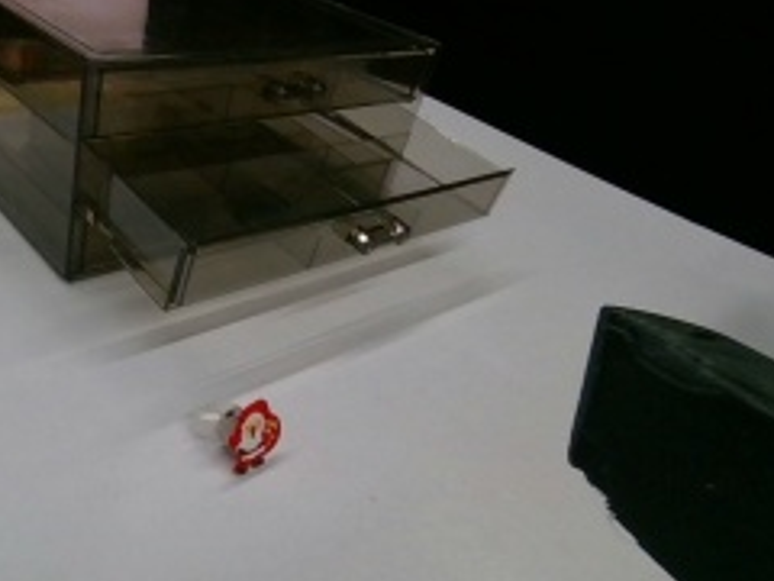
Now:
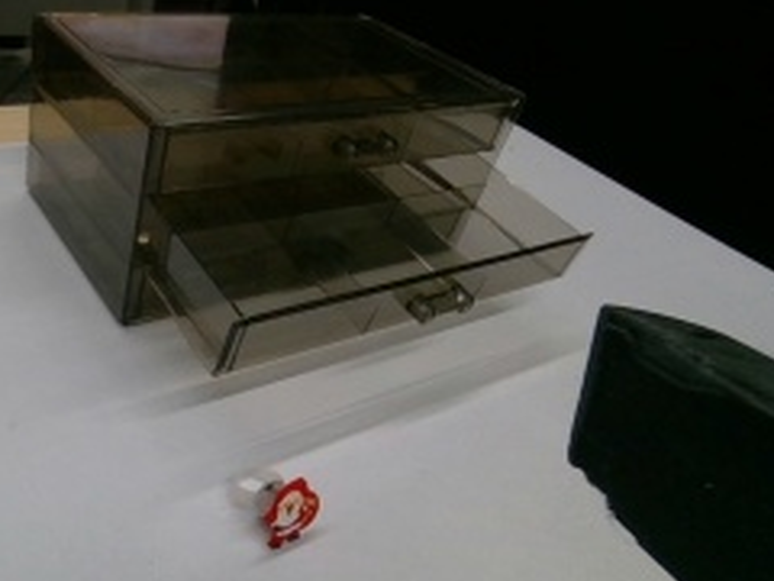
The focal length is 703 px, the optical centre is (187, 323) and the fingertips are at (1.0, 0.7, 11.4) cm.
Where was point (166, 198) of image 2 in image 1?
[102, 140]
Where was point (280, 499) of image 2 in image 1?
[242, 422]
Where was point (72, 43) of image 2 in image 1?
out of view
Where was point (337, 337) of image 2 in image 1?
[283, 272]
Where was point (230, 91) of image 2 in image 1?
[157, 39]
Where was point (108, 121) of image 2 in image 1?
[38, 77]
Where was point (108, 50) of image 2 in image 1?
[33, 4]
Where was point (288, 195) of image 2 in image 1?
[221, 144]
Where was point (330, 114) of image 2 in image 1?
[258, 58]
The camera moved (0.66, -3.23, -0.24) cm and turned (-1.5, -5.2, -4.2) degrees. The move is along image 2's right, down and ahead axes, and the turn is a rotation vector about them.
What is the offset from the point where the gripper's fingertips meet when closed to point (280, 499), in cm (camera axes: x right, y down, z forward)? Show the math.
Match in image 1: (242, 422)
Lens distortion: small
Corrected for the turn = (242, 422) rotated by (1.5, 5.2, 4.2) degrees = (300, 410)
Disparity in y = 410 - 499 = -89 px
Pixels from centre = 410 - 323 = 87 px
Depth = (focal length · move down - pixels from centre · move ahead) / disparity = (703 · (-3.23) - 87 · (-0.24)) / (-89) = (-2270.69 - (-20.88)) / (-89) = -2249.81 / (-89) = 25.3 cm
Right of the camera = (x - centre x) · depth / focal length = (280 - 187) · 25.3 / 703 = 3.3 cm
Down from the camera = (y - centre y) · depth / focal length = (499 - 323) · 25.3 / 703 = 6.3 cm
From the fingertips = (right, down, depth) - fingertips = (3.3, 6.3, 25.3) - (1.0, 0.7, 11.4) = (2.3, 5.6, 13.9) cm
If I closed now, would that point be between the fingertips? no
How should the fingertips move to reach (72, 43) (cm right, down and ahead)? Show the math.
Match in image 1: out of view, so can't triangulate
Depth by eye ≈ 32.8 cm
Right of the camera = (x - centre x) · depth / focal length = (72 - 187) · 32.8 / 703 = -5.4 cm
Down from the camera = (y - centre y) · depth / focal length = (43 - 323) · 32.8 / 703 = -13.1 cm
From the fingertips = (right, down, depth) - fingertips = (-5.4, -13.1, 32.8) - (1.0, 0.7, 11.4) = (-6.4, -13.8, 21.4) cm
If I closed now, would that point be between the fingertips? no
